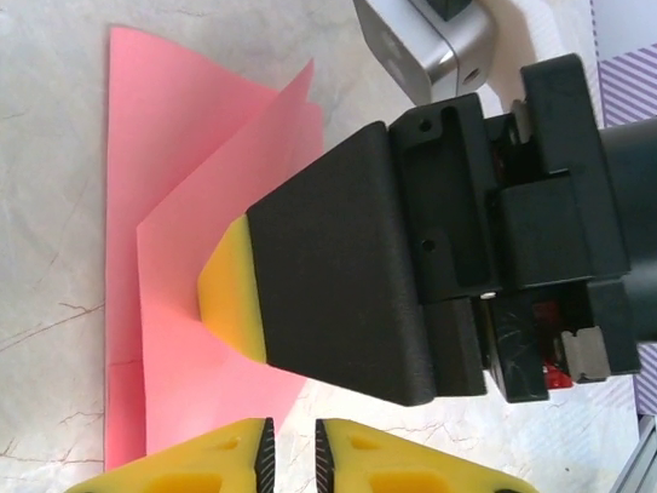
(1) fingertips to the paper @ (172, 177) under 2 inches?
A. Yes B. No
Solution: B
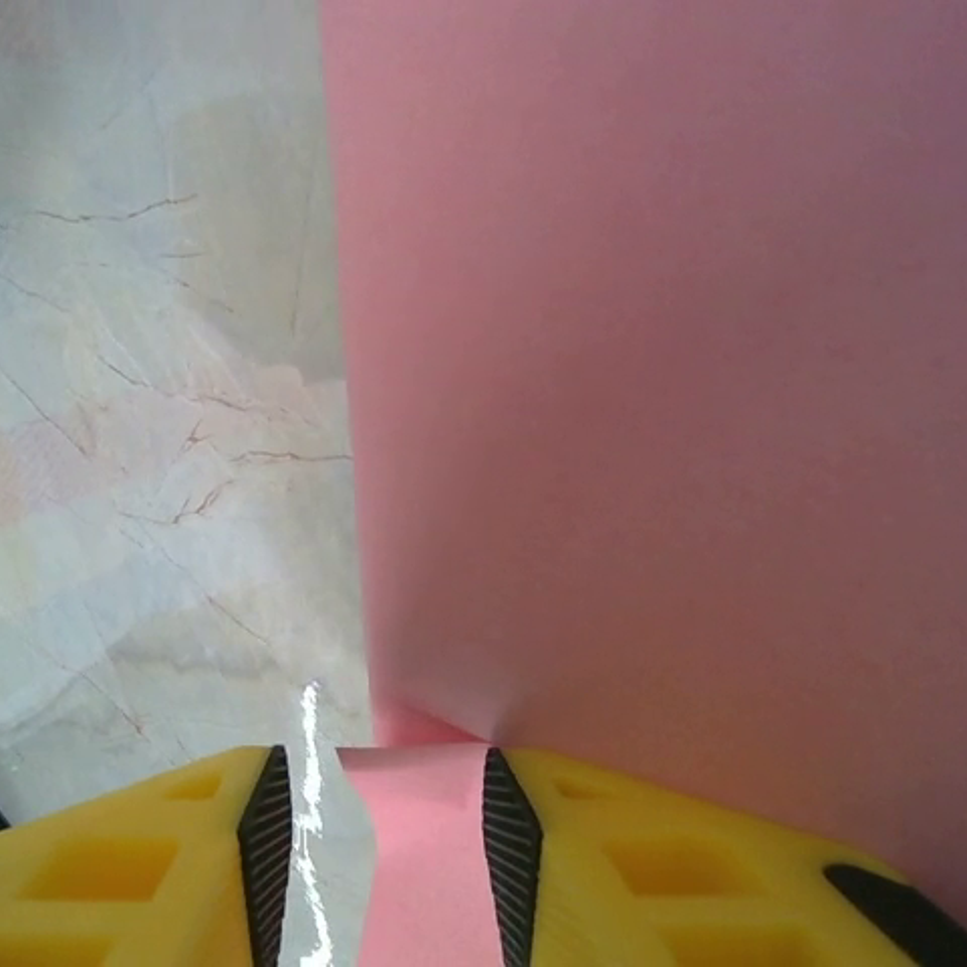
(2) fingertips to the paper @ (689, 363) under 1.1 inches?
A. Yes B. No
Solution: B
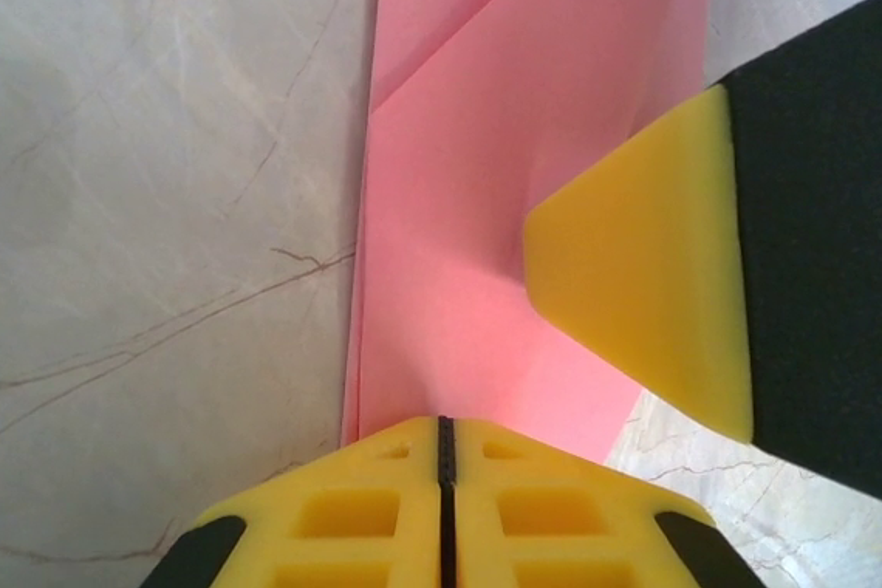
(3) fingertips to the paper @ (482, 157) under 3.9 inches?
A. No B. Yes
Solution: B
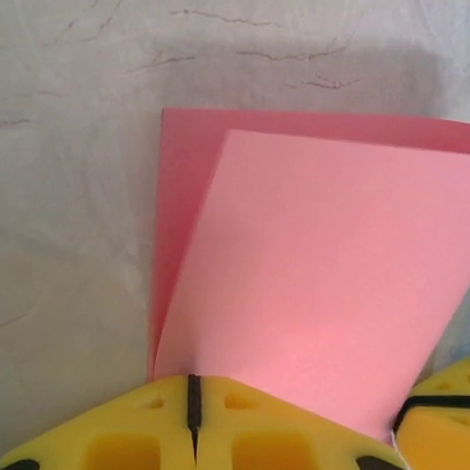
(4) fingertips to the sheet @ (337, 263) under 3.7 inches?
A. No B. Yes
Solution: B
